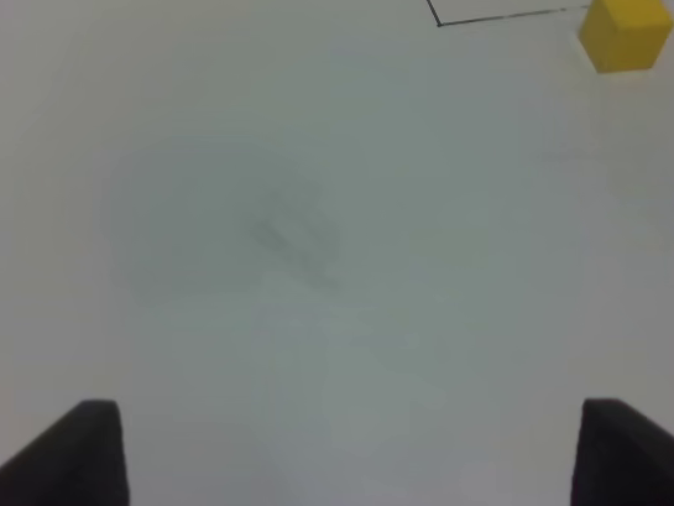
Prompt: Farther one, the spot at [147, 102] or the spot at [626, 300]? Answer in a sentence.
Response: The spot at [147, 102] is the farther one.

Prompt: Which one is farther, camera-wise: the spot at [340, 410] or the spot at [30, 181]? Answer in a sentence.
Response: I think the spot at [30, 181].

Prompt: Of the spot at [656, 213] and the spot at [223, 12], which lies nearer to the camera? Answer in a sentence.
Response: I'd say the spot at [656, 213].

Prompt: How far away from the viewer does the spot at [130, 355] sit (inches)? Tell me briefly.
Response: Around 14.3 inches.

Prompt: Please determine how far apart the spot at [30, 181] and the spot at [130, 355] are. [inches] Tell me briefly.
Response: approx 5.0 inches

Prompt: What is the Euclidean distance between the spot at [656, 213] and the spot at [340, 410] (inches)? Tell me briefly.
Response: 8.3 inches

